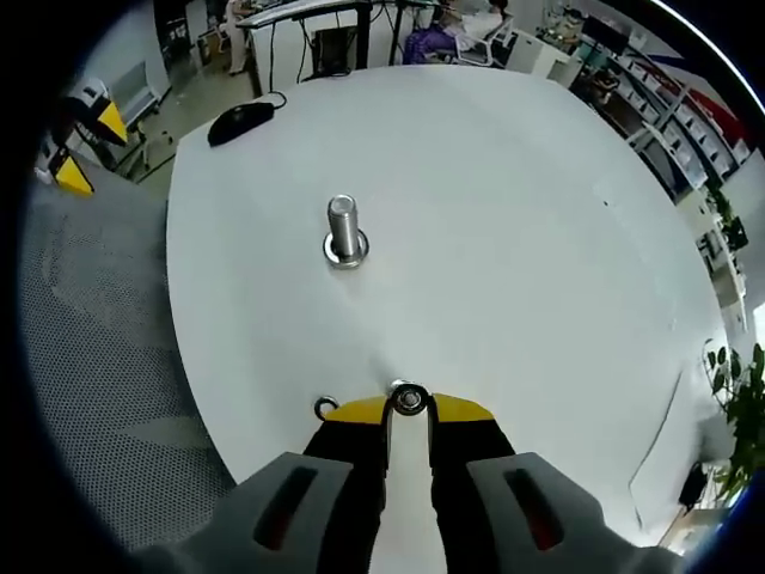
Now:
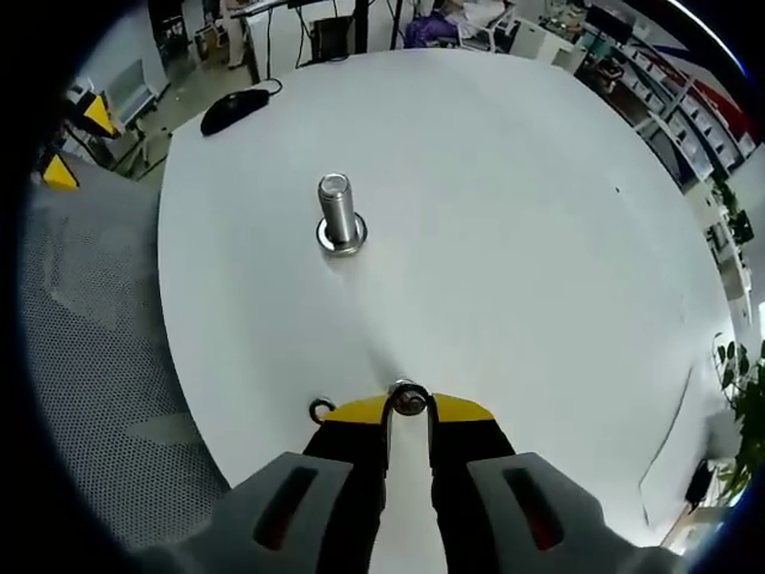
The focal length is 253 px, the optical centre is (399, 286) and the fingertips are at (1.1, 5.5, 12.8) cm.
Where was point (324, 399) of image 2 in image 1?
[328, 397]
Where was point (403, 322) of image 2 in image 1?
[401, 329]
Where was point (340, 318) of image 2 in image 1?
[343, 325]
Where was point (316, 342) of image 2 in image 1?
[320, 346]
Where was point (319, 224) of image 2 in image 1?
[325, 238]
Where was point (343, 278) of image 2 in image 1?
[346, 288]
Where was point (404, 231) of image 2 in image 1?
[403, 245]
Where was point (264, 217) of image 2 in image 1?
[272, 229]
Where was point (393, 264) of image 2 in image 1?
[392, 276]
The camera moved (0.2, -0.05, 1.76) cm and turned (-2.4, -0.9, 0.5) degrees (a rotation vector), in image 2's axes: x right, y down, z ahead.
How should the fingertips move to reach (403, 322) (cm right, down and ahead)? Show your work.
In image 1: (401, 329)
Lens distortion: small
With the camera's turn undone = (401, 329) rotated by (2.4, 0.9, -0.5) degrees = (405, 318)
Shift in y = 318 - 322 = -4 px, too small to triangulate
Depth ~ 17.8 cm
Right of the camera = (x - centre x) * depth / focal length = (403 - 399) * 17.8 / 253 = 0.3 cm
Down from the camera = (y - centre y) * depth / focal length = (322 - 286) * 17.8 / 253 = 2.5 cm
From the fingertips = (right, down, depth) - fingertips = (0.3, 2.5, 17.8) - (1.1, 5.5, 12.8) = (-0.8, -3.0, 5.0) cm
Between the fingers? no
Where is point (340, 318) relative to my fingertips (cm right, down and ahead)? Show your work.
In image 1: (343, 325)
Lens distortion: small
With the camera's turn undone = (343, 325) rotated by (2.4, 0.9, -0.5) degrees = (348, 315)
Shift in x = 348 - 340 = 8 px, too small to triangulate
Depth ~ 17.4 cm
Right of the camera ~ -4.2 cm
Down from the camera ~ 2.3 cm
From the fingertips = (right, down, depth) - fingertips = (-4.2, 2.3, 17.4) - (1.1, 5.5, 12.8) = (-5.3, -3.2, 4.6) cm
Between the fingers? no
